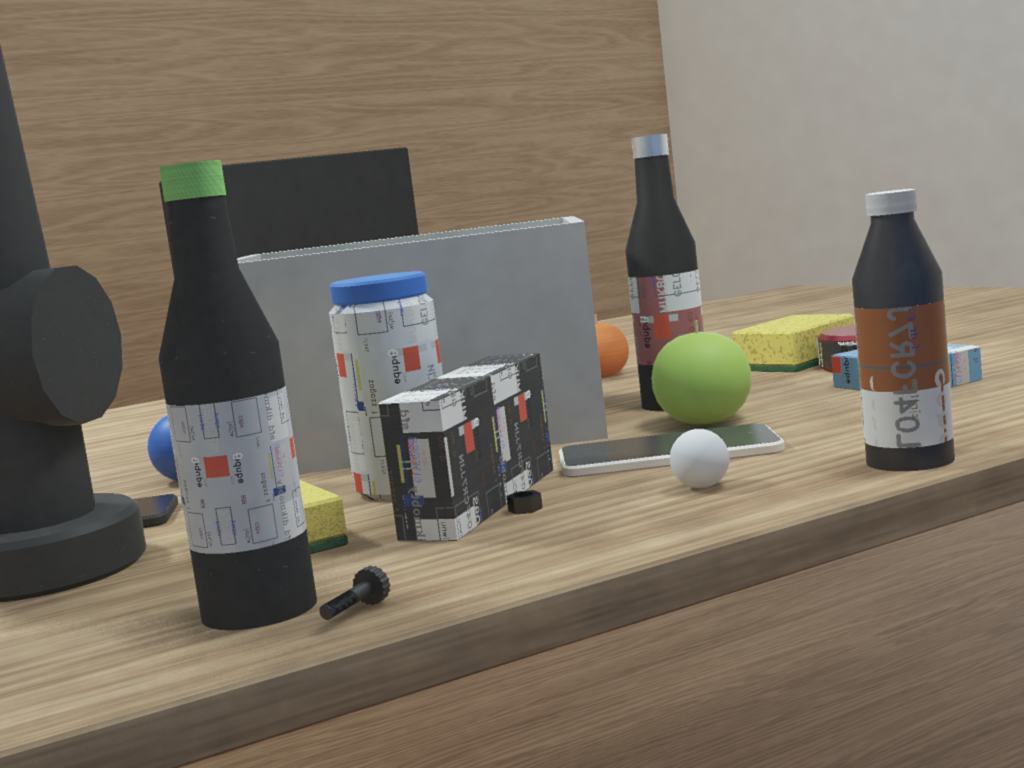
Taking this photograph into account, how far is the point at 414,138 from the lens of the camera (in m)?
4.896

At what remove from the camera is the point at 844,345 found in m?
1.132

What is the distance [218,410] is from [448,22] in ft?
15.064

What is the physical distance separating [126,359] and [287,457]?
149.81 inches

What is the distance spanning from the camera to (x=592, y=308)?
0.967 m

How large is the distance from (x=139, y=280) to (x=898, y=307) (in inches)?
150.38

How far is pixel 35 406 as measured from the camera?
72.5cm

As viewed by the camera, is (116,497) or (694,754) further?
(694,754)

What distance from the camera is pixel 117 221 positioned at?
13.789ft

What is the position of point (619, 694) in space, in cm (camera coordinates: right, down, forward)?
(18.5, 53.4, 215.6)

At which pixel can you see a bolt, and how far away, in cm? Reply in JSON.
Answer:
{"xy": [363, 591], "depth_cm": 62.8}

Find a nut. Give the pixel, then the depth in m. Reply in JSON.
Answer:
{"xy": [524, 502], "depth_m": 0.782}

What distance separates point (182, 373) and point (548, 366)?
1.348ft

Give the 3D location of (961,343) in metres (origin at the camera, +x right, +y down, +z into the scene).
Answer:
(0.442, -0.040, 1.232)

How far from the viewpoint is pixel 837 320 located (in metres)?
1.226

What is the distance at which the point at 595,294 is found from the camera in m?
5.499

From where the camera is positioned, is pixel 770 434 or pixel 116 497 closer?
pixel 116 497

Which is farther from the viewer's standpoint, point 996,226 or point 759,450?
point 996,226

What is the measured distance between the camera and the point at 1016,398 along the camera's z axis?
0.947 meters
